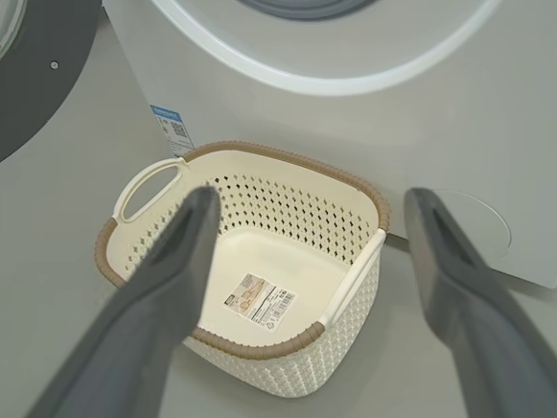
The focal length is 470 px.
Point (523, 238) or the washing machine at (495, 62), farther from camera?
That would be point (523, 238).
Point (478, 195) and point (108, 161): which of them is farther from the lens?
I'd go with point (108, 161).
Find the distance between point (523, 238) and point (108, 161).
Looks like 706mm.
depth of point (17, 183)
Close to 879mm.
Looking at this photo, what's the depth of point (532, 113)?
Close to 385mm.
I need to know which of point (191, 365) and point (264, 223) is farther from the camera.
Farther: point (264, 223)
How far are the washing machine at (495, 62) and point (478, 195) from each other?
That's roughly 149mm.
